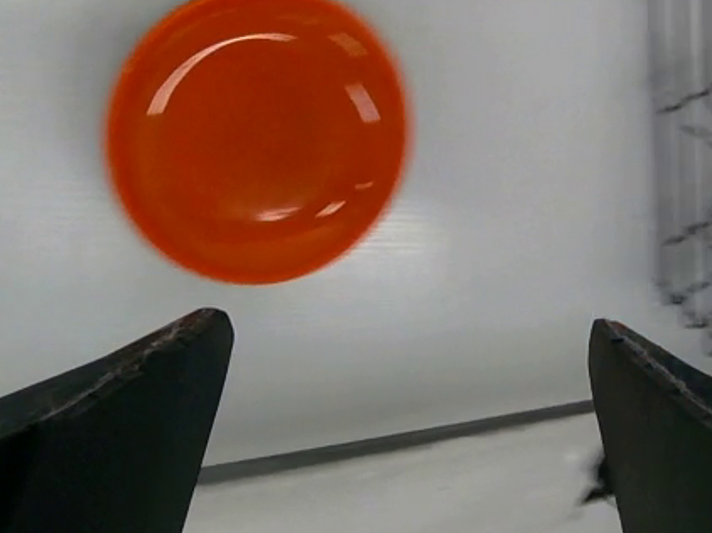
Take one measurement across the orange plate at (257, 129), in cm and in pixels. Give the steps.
Physical span ~ 14.6 cm
Opposite edges: (107, 134), (405, 134)
Span in the image = 405 - 107 = 298 px
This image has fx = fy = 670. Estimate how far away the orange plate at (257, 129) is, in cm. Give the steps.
Depth = focal length * physical span / span in the image = 670 * 14.6 / 298 = 32.8 cm
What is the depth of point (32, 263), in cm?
31.6
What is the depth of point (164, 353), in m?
0.118
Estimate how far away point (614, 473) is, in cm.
12.6
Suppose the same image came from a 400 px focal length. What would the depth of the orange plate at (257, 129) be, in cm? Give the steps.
Depth = focal length * physical span / span in the image = 400 * 14.6 / 298 = 19.6 cm
